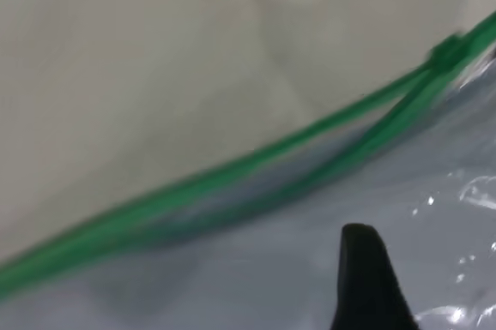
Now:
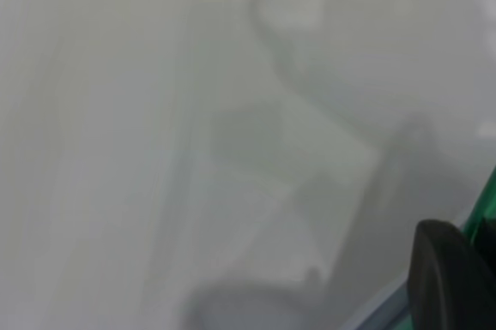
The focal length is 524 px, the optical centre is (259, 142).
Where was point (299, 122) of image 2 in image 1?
[264, 81]
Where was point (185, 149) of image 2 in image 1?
[154, 82]
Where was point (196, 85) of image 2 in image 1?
[176, 26]
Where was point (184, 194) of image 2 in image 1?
[144, 122]
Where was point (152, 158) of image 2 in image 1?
[120, 83]
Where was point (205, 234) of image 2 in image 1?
[156, 162]
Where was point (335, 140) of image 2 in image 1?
[292, 104]
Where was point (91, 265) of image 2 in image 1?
[43, 166]
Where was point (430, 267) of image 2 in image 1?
on the gripper
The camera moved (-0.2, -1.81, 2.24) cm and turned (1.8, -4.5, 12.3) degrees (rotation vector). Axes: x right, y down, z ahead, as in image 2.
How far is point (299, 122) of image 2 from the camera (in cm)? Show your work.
Same point in image 1: (264, 81)
Lens distortion: small
Corrected for the turn = (264, 81) rotated by (-1.8, 4.5, -12.3) degrees = (294, 93)
Parallax in y = 93 - 122 = -29 px
Pixels from centre = 93 - 142 = -49 px
Depth = (focal length × move down - pixels from centre × move ahead) / parallax = (524 × (-1.81) - (-49) × 2.24) / (-29) = (-948.44 - (-109.76)) / (-29) = -838.68 / (-29) = 28.9 cm
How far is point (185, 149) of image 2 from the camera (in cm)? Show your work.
Same point in image 1: (154, 82)
Lens distortion: small
Corrected for the turn = (154, 82) rotated by (-1.8, 4.5, -12.3) degrees = (188, 118)
Parallax in y = 118 - 149 = -31 px
Pixels from centre = 118 - 142 = -24 px
Depth = (focal length × move down - pixels from centre × move ahead) / parallax = (524 × (-1.81) - (-24) × 2.24) / (-31) = (-948.44 - (-53.76)) / (-31) = -894.68 / (-31) = 28.9 cm
